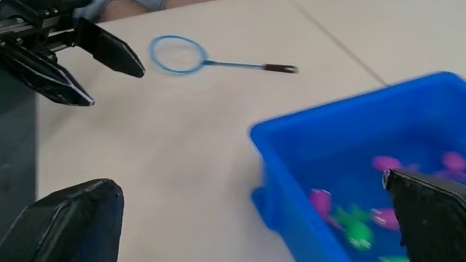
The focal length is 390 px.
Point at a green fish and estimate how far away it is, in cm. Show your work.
Pixel: (360, 235)
Edge pixels: (351, 206), (356, 248)
Apparent size = √((356 − 351)² + (248 − 206)²) = 42 px
Actual size ≈ 3.4 cm
Distance from the camera = focal length × actual size / apparent size = 390 × 3.4 / 42 = 31.6 cm
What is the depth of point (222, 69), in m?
0.502
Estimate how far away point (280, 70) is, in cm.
49.0
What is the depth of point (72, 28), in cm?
33.0
